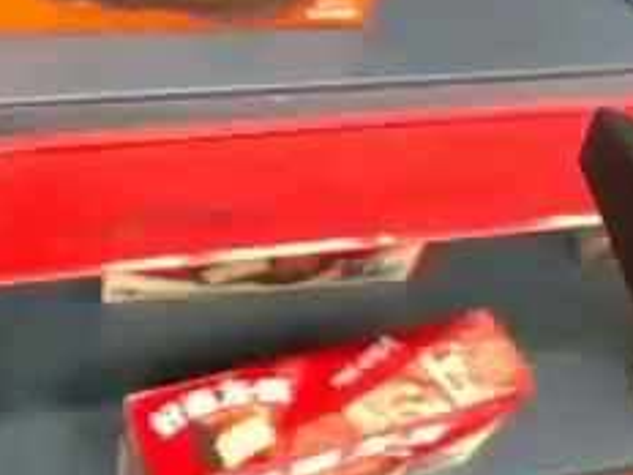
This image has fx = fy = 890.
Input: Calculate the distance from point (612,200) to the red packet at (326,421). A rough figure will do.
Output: 0.41 m
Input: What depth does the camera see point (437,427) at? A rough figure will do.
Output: 0.55 m
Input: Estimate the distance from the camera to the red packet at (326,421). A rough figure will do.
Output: 0.52 m
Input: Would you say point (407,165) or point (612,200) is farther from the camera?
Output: point (407,165)
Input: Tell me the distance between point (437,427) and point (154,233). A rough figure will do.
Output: 0.35 m
